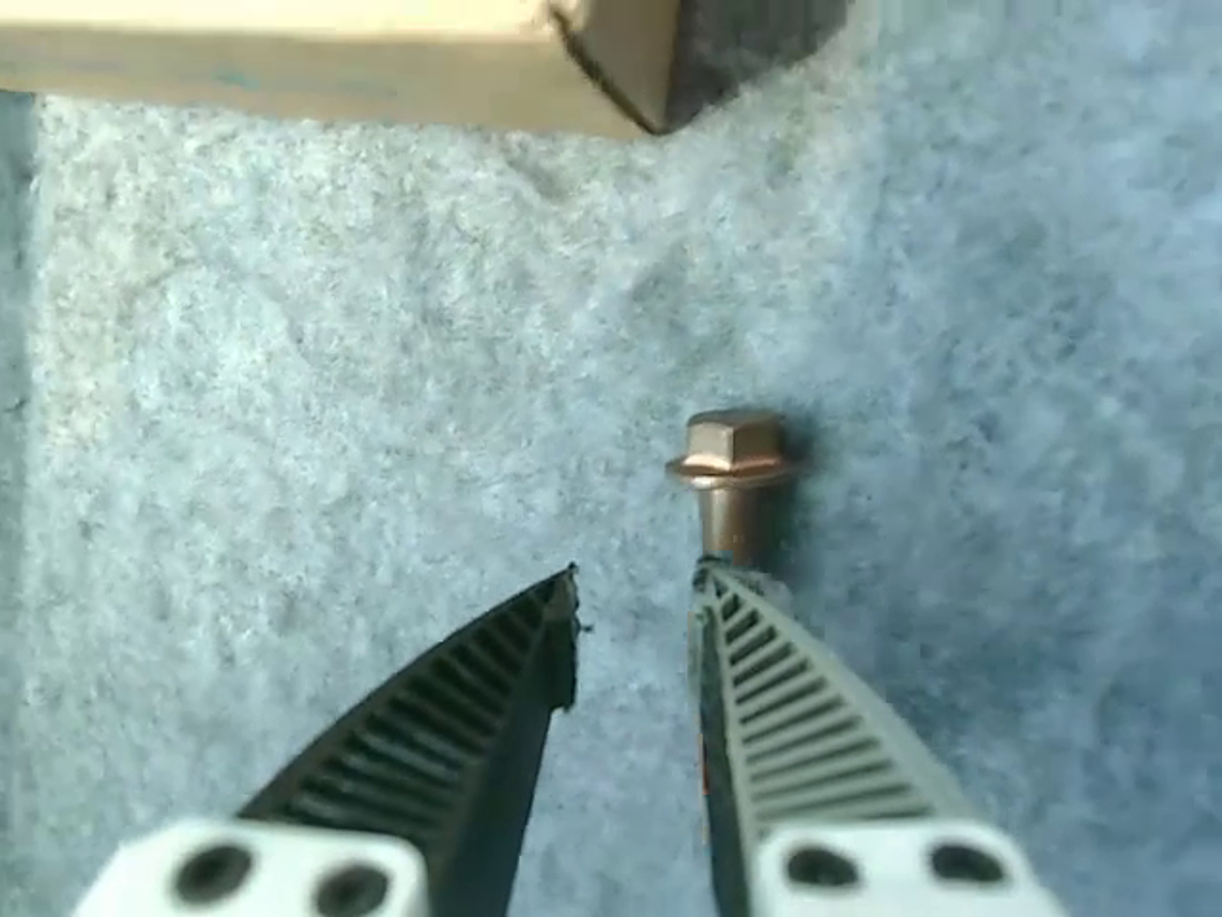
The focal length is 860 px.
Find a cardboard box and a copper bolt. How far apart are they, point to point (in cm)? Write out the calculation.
Cardboard box: pixel (531, 65), depth ≈ 9.9 cm
Copper bolt: pixel (736, 459), depth ≈ 12.8 cm
Offset across the image ≈ 5.3 cm
Depth offset = 12.8 - 9.9 = 2.9 cm
Distance = sqrt(offset across the image^2 + depth offset^2) = sqrt(5.3^2 + 2.9^2) = 6.0 cm
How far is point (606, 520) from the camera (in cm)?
15.0
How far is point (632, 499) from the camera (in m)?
0.148
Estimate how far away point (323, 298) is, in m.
0.160
